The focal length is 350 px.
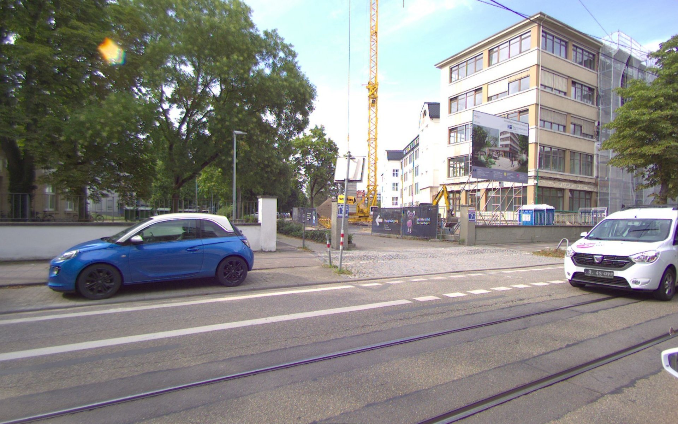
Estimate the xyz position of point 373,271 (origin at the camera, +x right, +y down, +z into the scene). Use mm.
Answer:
(830, 1454, 9197)

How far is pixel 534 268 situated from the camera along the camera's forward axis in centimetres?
1067

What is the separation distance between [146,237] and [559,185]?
42.1m

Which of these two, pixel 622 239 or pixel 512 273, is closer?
pixel 622 239

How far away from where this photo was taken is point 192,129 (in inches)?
687

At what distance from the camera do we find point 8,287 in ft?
21.7

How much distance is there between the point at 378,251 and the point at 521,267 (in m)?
4.90

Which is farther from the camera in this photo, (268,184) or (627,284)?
(268,184)

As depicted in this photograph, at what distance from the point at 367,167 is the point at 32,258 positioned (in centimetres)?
3579

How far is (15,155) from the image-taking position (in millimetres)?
17765

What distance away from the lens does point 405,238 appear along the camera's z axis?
64.6 ft

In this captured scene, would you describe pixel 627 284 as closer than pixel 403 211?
Yes

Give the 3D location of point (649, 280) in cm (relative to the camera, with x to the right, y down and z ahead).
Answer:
(598, 124, 675)

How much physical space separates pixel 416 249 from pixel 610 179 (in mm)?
38725

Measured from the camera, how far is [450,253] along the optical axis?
45.4 ft

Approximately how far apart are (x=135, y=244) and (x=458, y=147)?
42.5 meters

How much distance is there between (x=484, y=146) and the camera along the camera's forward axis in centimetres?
1914

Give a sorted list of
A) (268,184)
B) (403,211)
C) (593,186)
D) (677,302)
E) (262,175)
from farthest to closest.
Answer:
(593,186)
(403,211)
(268,184)
(262,175)
(677,302)

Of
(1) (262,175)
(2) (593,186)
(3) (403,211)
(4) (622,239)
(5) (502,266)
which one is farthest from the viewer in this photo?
(2) (593,186)

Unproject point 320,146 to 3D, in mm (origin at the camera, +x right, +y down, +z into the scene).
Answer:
(-2591, -8116, 43288)

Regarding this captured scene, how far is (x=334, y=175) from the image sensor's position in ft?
31.9

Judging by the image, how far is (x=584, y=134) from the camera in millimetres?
41531

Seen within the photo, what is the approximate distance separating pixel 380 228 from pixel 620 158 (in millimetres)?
14238
